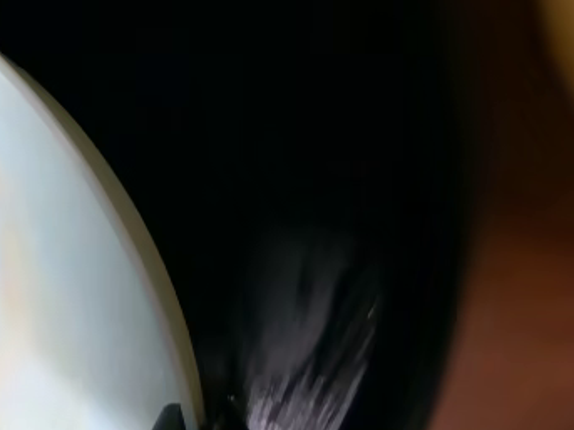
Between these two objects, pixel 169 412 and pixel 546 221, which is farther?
pixel 546 221

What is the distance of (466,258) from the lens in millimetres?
164

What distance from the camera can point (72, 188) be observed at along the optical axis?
0.360ft

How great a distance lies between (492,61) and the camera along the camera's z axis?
0.161 m

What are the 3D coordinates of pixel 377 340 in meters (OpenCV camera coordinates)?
(0.025, 0.037, 0.165)

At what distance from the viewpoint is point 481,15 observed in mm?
160

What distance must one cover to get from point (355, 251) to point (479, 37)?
6.6cm

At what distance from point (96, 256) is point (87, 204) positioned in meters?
0.011

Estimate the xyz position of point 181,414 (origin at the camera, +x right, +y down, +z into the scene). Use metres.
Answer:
(-0.017, 0.031, 0.082)

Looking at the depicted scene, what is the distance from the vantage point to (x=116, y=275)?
0.354ft

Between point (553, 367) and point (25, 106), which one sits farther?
point (553, 367)

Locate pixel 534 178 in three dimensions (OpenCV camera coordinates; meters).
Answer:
(0.065, -0.010, 0.163)

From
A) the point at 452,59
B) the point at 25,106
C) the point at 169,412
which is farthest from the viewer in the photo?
the point at 452,59

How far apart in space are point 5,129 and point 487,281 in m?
0.134

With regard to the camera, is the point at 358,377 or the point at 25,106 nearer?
the point at 25,106

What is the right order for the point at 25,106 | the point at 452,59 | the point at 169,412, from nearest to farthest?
1. the point at 169,412
2. the point at 25,106
3. the point at 452,59

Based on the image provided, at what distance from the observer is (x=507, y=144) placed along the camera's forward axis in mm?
162

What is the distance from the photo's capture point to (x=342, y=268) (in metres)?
0.163

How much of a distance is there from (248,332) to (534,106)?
0.329 ft

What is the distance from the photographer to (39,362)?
0.112 meters

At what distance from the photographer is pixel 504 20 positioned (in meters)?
0.160

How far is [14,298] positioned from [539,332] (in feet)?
0.464
